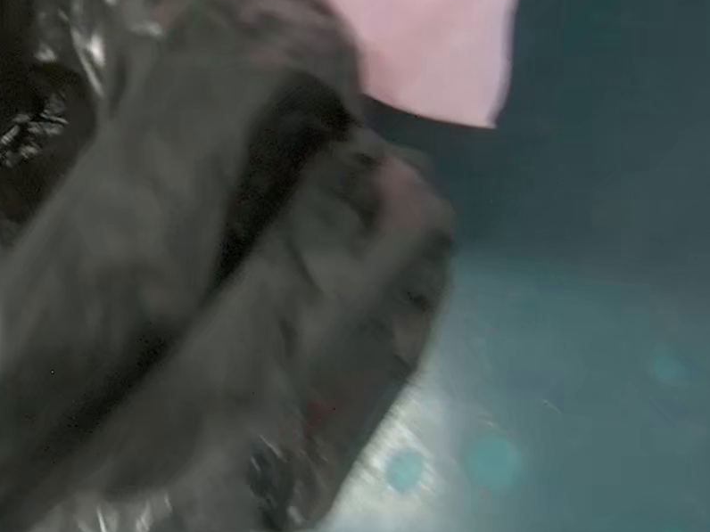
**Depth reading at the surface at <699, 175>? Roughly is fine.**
9 inches

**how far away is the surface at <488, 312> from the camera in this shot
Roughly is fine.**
9 inches

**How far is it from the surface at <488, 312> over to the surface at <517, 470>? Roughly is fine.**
2 inches

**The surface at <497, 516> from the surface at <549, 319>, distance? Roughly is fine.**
3 inches

